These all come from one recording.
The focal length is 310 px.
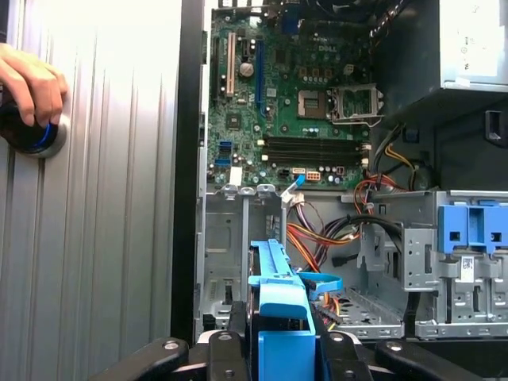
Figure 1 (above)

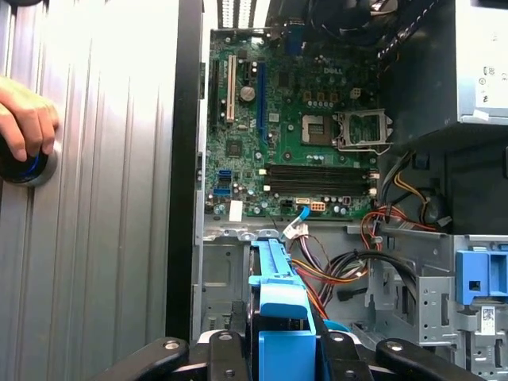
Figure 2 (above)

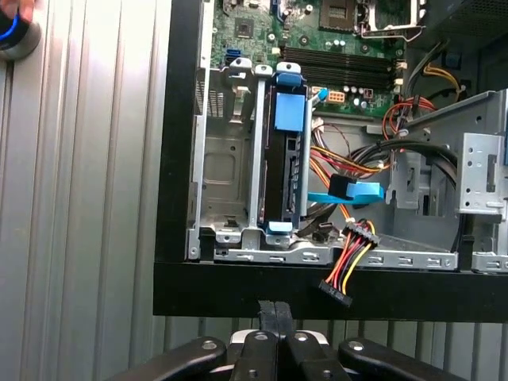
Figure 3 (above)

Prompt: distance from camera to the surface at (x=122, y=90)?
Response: Estimated at 36.8 cm.

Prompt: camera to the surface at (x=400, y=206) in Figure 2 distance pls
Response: About 44.0 cm from the camera.

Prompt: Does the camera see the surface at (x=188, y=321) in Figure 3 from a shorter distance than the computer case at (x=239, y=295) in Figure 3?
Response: nope

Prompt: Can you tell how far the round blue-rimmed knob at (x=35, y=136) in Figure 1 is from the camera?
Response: Depth: 39.9 cm.

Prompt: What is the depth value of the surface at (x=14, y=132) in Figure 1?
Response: 39.3 cm or so.

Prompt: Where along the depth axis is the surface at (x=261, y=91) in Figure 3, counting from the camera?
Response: The depth is 22.6 cm.

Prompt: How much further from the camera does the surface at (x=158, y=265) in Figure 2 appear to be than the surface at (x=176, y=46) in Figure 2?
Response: That's about 16.3 cm.

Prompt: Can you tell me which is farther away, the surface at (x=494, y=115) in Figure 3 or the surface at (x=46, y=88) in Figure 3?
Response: The more distant is the surface at (x=46, y=88) in Figure 3.

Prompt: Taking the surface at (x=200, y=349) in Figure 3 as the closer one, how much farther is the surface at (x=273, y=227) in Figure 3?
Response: 11.7 cm.

